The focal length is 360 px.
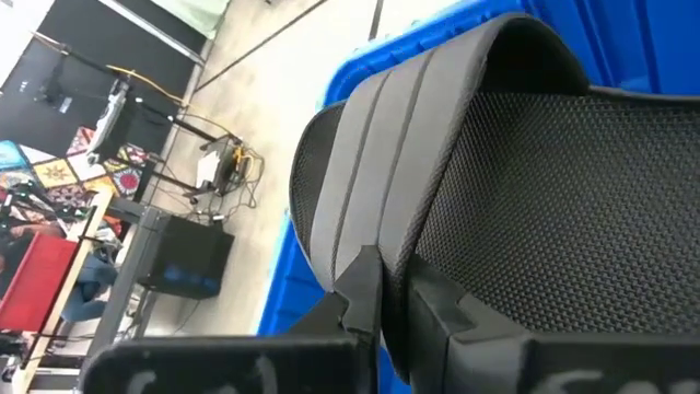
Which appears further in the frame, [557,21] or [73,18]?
[73,18]

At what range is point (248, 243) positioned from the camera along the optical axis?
8.170 feet

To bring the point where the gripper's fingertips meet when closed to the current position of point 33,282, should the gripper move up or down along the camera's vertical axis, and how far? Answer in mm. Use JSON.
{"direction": "down", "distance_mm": 472}

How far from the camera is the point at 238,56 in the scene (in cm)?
403.0

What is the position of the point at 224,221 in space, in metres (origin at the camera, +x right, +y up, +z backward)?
(-1.034, -0.172, -2.847)

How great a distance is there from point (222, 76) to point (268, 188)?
235.9 cm

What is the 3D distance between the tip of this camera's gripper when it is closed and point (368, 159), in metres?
0.034

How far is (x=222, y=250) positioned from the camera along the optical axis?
261.6 cm

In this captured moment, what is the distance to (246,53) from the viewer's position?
390.2 cm

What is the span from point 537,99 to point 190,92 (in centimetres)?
532.5

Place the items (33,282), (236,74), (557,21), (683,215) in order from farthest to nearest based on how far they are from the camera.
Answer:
(236,74)
(33,282)
(557,21)
(683,215)

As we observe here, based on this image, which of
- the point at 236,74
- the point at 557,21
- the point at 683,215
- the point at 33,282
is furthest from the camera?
the point at 236,74

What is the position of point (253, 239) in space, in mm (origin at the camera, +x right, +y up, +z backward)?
(-697, -271, -2470)

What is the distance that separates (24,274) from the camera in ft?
6.770

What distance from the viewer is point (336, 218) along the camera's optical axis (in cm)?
12.4

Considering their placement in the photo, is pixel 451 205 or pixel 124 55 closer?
pixel 451 205

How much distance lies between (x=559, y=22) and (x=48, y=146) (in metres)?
3.071

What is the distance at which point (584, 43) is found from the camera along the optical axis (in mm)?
287

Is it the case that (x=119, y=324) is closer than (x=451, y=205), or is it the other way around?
(x=451, y=205)

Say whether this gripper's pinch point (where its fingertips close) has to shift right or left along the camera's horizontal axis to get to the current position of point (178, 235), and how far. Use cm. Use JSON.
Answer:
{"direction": "left", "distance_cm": 120.0}

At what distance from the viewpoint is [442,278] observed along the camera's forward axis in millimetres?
81

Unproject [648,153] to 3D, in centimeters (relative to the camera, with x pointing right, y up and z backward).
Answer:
(9.7, 1.5, -11.6)

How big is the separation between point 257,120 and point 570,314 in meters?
3.206

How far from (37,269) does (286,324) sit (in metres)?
2.571

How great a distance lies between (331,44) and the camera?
2666 millimetres

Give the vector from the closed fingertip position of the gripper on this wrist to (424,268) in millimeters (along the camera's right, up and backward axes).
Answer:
(8, 2, 22)

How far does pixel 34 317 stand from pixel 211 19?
4219 mm
